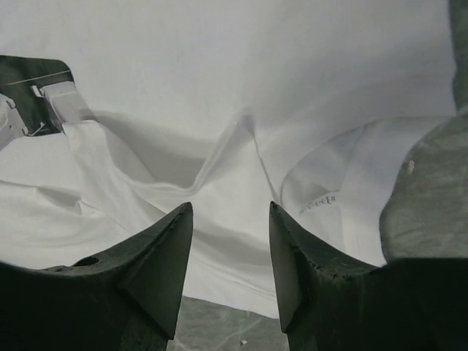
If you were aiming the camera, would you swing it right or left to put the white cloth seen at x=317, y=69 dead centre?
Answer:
right
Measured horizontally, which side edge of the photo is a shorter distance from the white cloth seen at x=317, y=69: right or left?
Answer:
right
